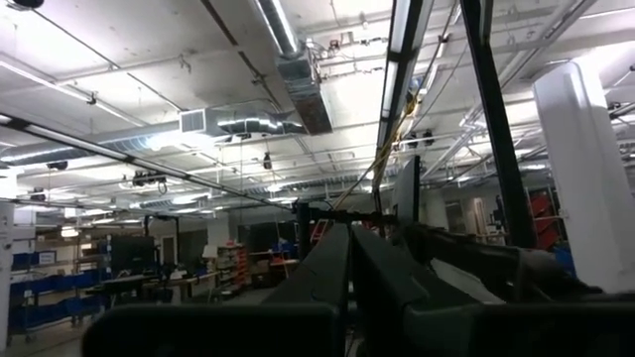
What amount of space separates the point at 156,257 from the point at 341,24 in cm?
402.9

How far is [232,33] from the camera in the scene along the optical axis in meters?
2.474

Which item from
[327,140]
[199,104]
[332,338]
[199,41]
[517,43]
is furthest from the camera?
[327,140]

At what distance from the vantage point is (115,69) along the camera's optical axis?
2.727m

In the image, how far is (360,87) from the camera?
3.155 metres

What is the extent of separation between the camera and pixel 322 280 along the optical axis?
6.7cm

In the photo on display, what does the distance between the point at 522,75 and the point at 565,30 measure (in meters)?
0.644

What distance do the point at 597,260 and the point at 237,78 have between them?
11.798ft

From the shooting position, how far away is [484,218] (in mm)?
4275

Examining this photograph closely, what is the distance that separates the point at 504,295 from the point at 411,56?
1762 millimetres

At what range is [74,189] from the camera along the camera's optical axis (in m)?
5.107

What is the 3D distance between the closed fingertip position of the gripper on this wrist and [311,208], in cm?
116.8

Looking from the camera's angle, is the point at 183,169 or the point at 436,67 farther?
the point at 183,169

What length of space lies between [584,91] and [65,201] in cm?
681.3

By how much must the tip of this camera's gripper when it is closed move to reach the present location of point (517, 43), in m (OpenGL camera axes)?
(1.293, 0.934, -1.991)

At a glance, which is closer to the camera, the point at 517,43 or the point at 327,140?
the point at 517,43

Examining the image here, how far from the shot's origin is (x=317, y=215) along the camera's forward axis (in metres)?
1.257

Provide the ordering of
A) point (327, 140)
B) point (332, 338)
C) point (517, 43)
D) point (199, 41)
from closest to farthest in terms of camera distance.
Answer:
point (332, 338), point (517, 43), point (199, 41), point (327, 140)

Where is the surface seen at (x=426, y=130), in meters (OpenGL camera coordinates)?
(1.229, 0.594, -3.723)

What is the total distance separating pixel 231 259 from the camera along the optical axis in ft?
16.881

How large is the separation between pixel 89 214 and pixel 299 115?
418.2 cm

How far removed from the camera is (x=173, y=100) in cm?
333.7

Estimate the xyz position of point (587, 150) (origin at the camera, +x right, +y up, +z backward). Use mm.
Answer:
(2264, 265, -2687)

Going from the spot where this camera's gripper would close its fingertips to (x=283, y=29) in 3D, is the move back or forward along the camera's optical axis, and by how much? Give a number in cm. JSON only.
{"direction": "forward", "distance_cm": 206.6}

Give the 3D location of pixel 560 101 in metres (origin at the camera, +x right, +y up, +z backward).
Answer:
(2.107, 0.702, -2.791)

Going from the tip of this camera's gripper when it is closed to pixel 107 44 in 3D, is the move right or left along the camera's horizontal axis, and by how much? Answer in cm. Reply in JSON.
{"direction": "left", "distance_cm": 165.3}

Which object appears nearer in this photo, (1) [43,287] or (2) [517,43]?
(2) [517,43]
